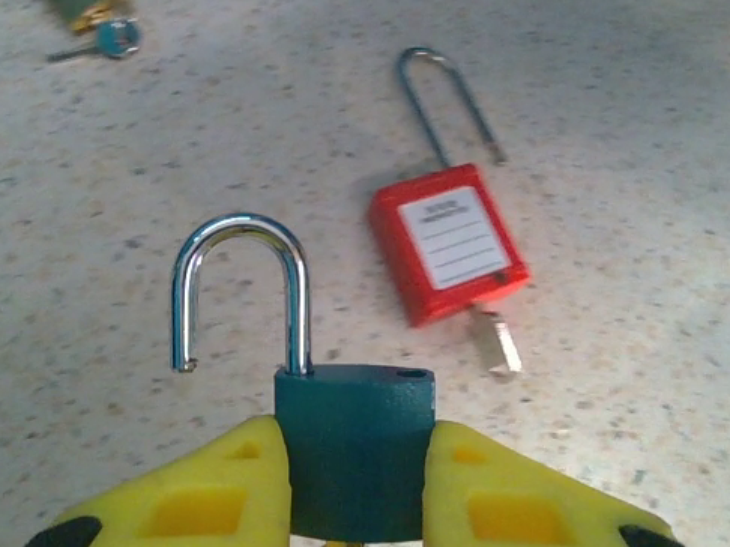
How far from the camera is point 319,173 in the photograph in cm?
20.9

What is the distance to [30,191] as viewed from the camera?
0.186m

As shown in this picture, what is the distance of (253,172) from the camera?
0.670 ft

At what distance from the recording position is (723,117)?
0.257 metres

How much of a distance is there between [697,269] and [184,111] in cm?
20.4

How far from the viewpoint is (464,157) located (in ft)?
0.734

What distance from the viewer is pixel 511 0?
9.93 inches

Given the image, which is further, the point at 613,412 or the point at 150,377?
the point at 613,412

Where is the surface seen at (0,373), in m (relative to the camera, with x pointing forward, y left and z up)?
(0.169, 0.107, -0.029)

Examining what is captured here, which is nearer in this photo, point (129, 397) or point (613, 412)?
point (129, 397)

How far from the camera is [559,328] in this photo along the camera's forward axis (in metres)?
0.211

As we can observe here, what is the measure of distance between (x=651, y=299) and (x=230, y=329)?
15.4 cm

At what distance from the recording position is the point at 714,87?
0.261 m

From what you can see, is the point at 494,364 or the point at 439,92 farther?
the point at 439,92

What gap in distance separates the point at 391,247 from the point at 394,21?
0.341 feet

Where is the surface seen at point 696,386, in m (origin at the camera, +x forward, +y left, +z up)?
(0.214, -0.119, -0.041)

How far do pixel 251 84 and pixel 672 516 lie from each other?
209 millimetres

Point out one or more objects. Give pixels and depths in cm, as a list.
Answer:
- blue-headed key [113, 36]: 20.0 cm
- teal padlock [356, 412]: 8.8 cm
- silver key [496, 340]: 18.5 cm
